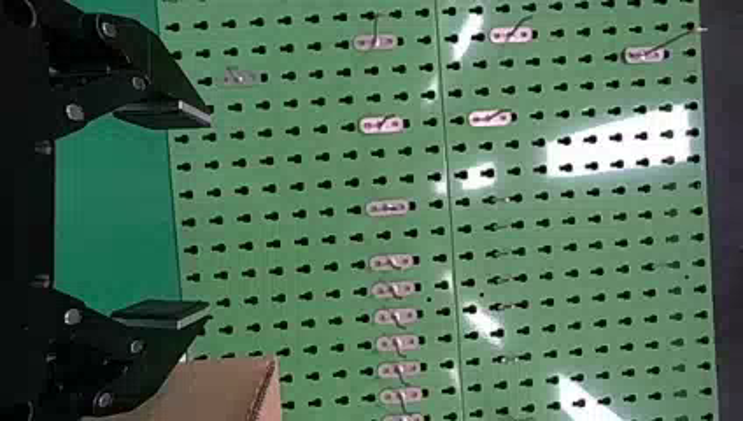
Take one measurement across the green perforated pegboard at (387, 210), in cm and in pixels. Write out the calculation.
Actual span ≈ 98.4 cm
Edge pixels: (177, 210), (705, 210)
Span in pixels = 705 - 177 = 528 px
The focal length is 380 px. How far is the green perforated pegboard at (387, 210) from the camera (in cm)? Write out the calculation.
Depth = focal length × actual span / span in pixels = 380 × 98.4 / 528 = 70.8 cm
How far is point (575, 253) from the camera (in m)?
0.692
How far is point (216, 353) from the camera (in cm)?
67.4
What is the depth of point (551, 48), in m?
0.685
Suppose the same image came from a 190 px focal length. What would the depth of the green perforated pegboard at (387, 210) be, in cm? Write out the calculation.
Depth = focal length × actual span / span in pixels = 190 × 98.4 / 528 = 35.4 cm
